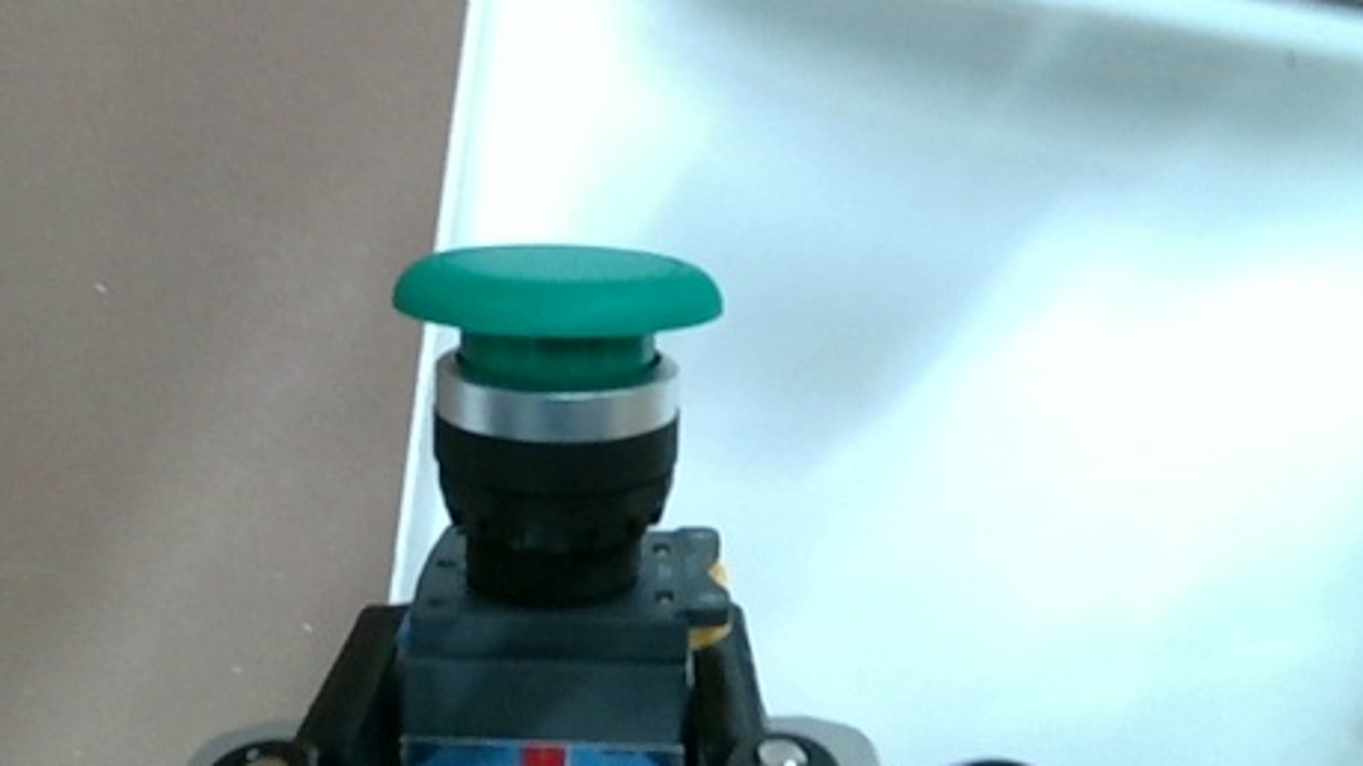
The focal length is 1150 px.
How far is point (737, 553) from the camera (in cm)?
28.1
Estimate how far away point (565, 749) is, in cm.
13.6
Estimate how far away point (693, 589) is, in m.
0.148
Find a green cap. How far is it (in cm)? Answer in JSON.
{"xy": [559, 295], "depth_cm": 13.8}
